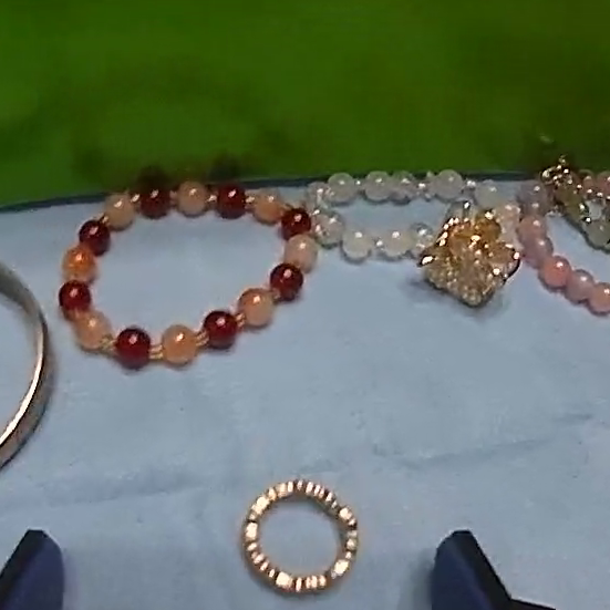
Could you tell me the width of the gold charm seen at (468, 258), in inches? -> 0.8 in.
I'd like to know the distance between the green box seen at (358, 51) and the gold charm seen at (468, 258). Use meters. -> 0.056 m.
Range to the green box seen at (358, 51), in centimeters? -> 14.4 cm.
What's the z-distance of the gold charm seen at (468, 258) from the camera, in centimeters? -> 15.6 cm.
